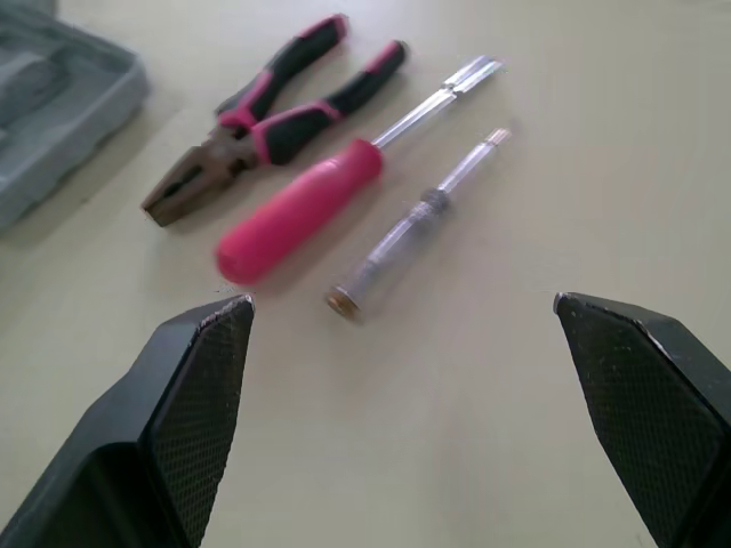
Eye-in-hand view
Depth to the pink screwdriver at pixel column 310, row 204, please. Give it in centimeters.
~18.5cm
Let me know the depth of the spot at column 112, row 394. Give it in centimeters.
~6.1cm
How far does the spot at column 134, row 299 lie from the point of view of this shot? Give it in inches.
~7.4in
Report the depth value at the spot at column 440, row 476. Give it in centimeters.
~14.5cm
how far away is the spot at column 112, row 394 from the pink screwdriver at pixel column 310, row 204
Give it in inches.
~5.2in
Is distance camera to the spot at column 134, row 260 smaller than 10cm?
no
